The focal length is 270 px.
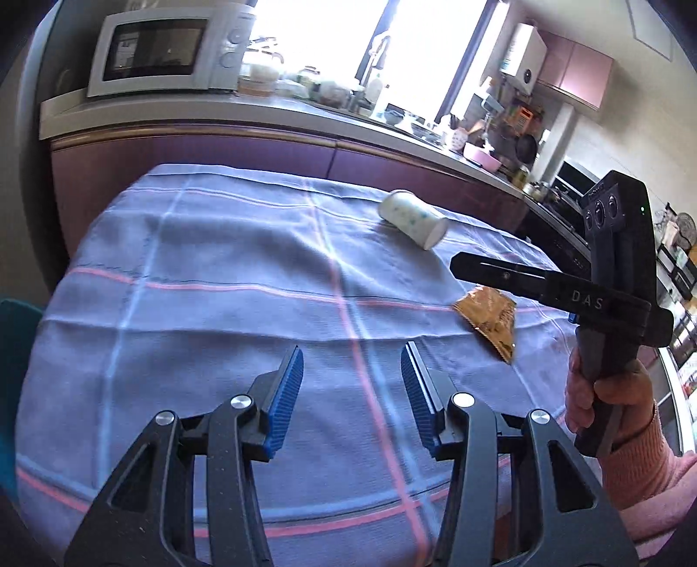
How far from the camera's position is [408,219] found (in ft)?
1.09

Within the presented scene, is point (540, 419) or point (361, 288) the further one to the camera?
point (361, 288)

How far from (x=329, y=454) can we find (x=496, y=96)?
6.877ft

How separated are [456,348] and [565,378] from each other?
0.19 metres

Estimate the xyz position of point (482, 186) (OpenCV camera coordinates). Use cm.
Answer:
(62.2, -45.2, 111.2)

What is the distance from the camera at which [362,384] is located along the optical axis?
0.17 m

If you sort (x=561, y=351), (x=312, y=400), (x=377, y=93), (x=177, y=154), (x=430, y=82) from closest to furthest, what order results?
(x=312, y=400), (x=561, y=351), (x=177, y=154), (x=377, y=93), (x=430, y=82)

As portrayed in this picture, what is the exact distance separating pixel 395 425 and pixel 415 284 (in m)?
0.16

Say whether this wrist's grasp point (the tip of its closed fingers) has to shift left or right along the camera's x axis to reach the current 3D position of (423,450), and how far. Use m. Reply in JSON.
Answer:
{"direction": "right", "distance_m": 0.045}

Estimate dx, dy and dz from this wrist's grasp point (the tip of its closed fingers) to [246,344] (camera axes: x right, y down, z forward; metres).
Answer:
(-0.065, 0.004, 0.024)

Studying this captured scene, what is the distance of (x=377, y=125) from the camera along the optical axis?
1.08 meters

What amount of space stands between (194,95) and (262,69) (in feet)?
0.95

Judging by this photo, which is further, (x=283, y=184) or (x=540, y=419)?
(x=283, y=184)

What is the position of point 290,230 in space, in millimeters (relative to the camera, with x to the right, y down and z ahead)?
(-60, -51, 256)

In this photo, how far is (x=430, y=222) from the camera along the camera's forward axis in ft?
1.05

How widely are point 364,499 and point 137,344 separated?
0.15 meters

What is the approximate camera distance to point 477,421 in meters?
0.07

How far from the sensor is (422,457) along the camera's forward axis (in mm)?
136

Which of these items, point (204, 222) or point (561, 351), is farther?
point (561, 351)

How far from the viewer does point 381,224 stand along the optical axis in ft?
1.19

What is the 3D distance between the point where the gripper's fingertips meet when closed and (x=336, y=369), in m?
0.04

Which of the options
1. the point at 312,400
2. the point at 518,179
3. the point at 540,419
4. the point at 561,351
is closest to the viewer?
the point at 540,419

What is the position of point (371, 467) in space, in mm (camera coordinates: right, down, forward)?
(11, 103, 124)

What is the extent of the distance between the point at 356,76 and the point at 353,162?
811 mm

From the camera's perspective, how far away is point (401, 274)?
0.28m

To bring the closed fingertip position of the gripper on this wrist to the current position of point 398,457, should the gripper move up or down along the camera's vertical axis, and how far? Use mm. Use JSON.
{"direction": "down", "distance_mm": 69}

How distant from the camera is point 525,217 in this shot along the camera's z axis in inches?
55.63
